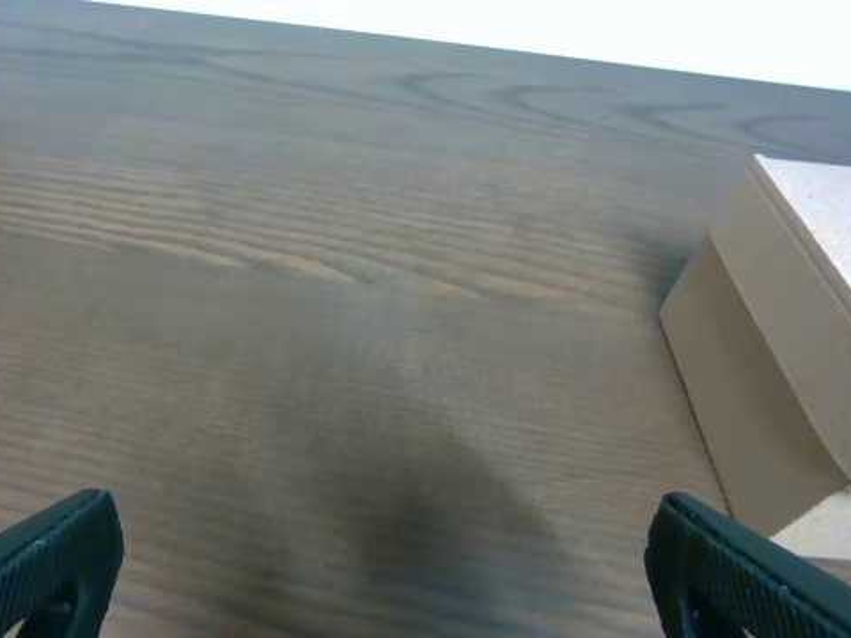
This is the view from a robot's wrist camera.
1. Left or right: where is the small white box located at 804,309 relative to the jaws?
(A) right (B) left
(A) right
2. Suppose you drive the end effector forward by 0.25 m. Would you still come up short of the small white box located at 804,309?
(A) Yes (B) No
(B) No
